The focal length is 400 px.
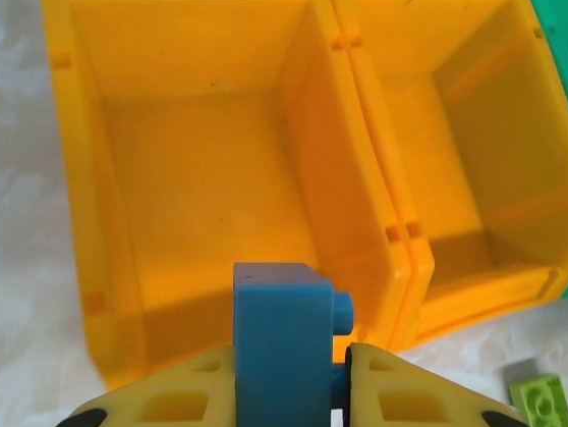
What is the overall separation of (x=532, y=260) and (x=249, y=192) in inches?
6.93

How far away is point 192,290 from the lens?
212mm

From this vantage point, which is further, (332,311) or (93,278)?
(93,278)

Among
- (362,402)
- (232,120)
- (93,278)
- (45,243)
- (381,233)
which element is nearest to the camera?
(362,402)

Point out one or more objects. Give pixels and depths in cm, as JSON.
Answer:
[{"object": "blue brick", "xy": [276, 319], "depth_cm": 7.4}]

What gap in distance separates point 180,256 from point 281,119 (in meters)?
0.10

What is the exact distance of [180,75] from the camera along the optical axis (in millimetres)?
217

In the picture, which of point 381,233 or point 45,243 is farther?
point 45,243

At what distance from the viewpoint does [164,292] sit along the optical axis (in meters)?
0.21

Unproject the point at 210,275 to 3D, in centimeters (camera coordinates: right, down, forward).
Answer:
(-4.0, 3.4, 21.6)

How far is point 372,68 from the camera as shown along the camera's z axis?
0.18m

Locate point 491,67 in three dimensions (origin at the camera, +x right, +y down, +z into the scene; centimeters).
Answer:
(12.7, -8.9, 24.3)

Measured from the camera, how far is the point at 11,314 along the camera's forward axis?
0.626ft

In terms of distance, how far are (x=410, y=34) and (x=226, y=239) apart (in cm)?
16.1

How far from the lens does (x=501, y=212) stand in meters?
0.26

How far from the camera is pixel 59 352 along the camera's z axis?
0.19 m

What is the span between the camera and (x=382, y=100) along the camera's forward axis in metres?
0.18

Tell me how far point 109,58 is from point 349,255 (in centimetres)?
14.7
